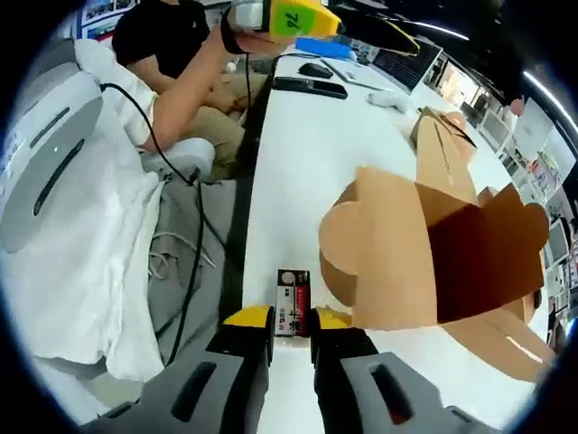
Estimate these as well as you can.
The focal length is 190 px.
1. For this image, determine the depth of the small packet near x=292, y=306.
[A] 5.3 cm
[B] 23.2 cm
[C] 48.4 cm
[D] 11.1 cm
D
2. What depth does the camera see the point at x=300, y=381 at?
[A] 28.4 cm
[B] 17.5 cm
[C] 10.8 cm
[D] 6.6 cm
C
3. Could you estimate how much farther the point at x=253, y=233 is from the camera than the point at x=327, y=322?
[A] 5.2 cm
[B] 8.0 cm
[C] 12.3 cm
B
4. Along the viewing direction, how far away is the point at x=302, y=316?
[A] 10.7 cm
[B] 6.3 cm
A
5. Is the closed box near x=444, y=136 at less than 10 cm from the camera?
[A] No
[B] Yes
A
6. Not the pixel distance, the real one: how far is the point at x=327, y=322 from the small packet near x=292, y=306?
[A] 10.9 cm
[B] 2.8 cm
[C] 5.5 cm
B
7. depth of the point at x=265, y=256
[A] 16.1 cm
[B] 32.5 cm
A
